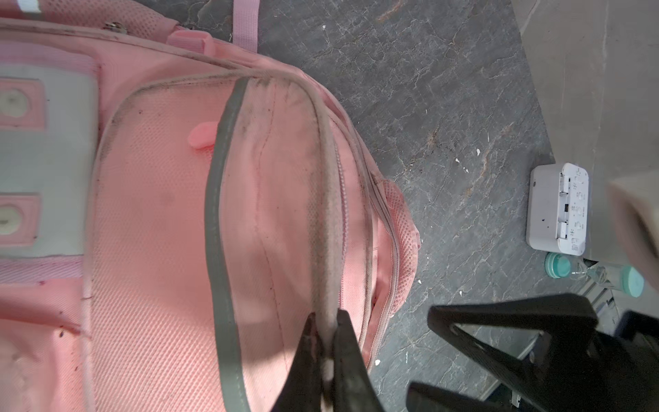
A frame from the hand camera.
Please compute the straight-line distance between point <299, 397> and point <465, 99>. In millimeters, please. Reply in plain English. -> Point <465, 99> lies at a distance from point <299, 397> of about 422 mm.
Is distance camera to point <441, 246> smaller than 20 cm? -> no
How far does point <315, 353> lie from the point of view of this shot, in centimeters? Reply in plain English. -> Measured from the camera, point <315, 353> is 7.6 cm away.
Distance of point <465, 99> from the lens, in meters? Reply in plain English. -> The distance between the lens and point <465, 99> is 0.361 m.
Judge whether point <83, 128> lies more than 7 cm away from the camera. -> yes
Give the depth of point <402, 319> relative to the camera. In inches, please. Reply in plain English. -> In camera coordinates, point <402, 319> has a depth of 12.2 in.
